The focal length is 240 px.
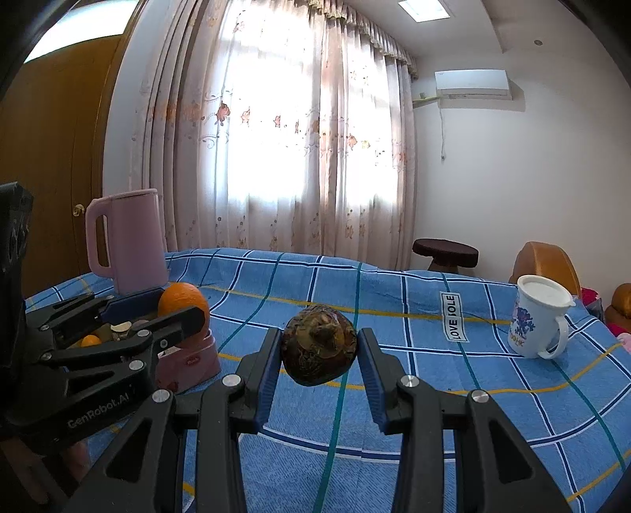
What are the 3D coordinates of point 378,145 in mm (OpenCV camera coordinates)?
(507, -1067, 1808)

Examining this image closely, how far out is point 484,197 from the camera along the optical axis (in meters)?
1.85

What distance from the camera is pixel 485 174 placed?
177.8cm

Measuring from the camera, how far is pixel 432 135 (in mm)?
2052

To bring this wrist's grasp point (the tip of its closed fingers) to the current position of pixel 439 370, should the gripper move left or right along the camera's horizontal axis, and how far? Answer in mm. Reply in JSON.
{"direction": "right", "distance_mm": 138}

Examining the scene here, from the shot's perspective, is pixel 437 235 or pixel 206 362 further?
pixel 437 235

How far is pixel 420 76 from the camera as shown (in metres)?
1.87

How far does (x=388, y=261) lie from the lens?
2187 millimetres

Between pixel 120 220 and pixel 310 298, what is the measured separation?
0.41 metres

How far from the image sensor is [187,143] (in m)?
0.88

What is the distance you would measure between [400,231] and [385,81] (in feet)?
4.91

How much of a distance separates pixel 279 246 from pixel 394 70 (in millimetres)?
2100

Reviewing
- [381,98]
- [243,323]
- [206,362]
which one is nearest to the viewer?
[206,362]

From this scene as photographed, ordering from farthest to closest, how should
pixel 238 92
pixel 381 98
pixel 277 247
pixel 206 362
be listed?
pixel 381 98 > pixel 277 247 > pixel 238 92 > pixel 206 362

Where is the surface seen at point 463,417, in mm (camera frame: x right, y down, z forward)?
(49, 49, 60)

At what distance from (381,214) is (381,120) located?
849 millimetres

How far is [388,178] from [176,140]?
174.1 cm

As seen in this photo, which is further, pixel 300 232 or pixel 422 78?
pixel 422 78

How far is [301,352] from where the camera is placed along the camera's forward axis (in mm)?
104

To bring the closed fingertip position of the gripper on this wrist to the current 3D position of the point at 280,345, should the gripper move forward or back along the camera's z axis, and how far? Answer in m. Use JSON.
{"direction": "back", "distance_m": 0.018}

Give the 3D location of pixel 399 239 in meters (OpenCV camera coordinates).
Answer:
(0.793, -0.310, 2.252)

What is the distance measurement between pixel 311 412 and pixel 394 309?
219mm

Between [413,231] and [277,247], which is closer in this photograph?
[277,247]

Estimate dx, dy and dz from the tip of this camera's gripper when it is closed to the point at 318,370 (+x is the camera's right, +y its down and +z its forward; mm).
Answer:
(-1, 8, -27)

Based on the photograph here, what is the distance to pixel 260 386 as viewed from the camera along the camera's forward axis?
77 mm

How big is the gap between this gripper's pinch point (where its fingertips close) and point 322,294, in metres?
0.27

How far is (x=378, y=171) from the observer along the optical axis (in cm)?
191.2
